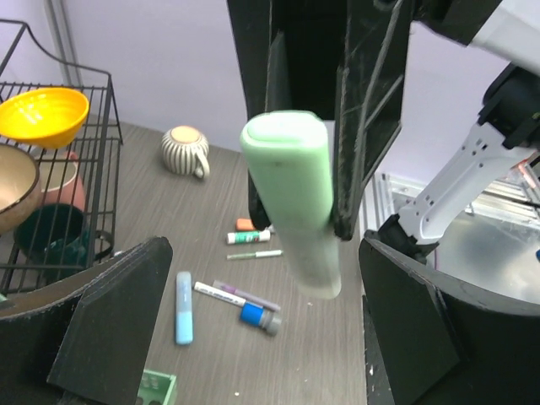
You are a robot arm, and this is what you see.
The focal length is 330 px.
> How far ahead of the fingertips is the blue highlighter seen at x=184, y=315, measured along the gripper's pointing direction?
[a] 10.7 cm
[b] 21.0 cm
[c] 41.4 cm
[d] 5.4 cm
a
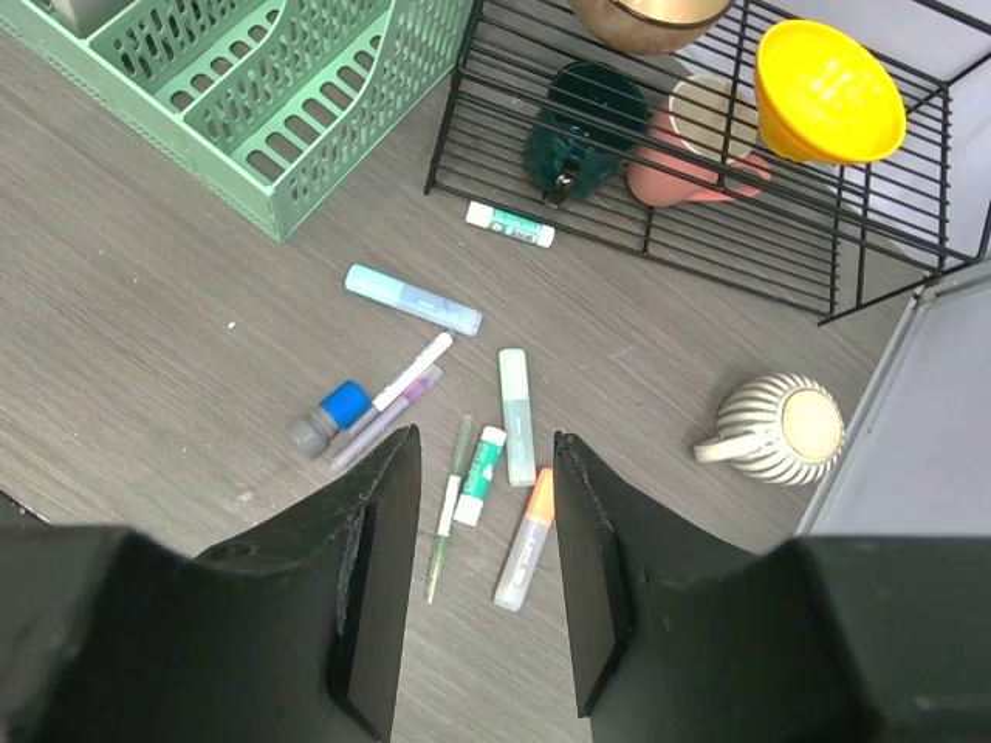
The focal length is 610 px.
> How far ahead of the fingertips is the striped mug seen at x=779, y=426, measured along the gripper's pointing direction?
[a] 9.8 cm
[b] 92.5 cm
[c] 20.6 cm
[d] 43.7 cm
c
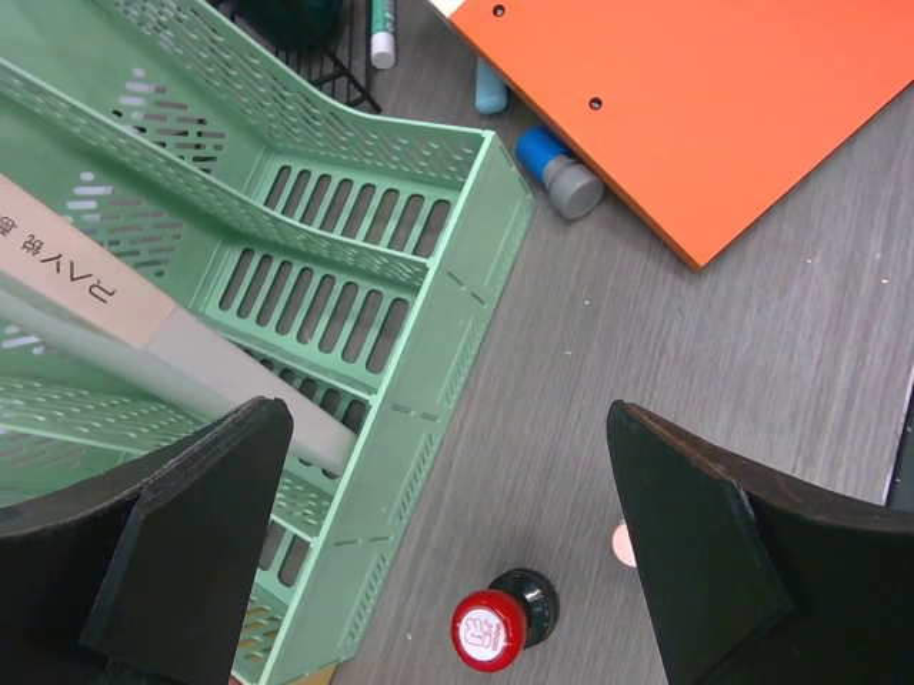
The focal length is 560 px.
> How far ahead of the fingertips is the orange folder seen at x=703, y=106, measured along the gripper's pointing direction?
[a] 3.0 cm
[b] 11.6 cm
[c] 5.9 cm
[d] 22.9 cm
d
